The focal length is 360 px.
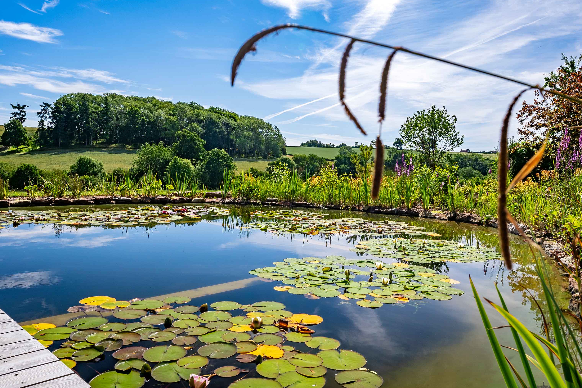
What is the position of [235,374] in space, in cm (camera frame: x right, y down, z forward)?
(-24, 78, 153)

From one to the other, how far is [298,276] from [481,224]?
4.86 m

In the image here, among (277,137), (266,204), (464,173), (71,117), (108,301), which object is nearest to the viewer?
(108,301)

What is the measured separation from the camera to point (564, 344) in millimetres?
1381

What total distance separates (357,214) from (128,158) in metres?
26.6

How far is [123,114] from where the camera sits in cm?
3841

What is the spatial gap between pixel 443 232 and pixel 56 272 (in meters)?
5.00

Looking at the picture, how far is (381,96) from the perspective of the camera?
384 mm

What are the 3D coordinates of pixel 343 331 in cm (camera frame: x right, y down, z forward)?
(29, 77, 200)

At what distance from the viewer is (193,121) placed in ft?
138

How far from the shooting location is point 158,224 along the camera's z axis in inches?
227

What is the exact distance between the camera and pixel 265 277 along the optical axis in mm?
2939

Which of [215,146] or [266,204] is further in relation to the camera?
[215,146]

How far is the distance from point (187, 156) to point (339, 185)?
59.6ft

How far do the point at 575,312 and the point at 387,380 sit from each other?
1.70m

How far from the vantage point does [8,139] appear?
115ft

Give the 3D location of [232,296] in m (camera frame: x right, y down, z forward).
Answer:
(-0.42, 0.73, 2.53)

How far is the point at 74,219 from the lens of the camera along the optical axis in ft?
18.8

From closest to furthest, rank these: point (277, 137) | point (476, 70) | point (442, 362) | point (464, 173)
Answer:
point (476, 70), point (442, 362), point (464, 173), point (277, 137)

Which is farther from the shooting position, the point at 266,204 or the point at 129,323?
the point at 266,204

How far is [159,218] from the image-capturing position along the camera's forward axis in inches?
247

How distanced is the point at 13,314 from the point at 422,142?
51.0ft

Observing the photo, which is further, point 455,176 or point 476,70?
point 455,176
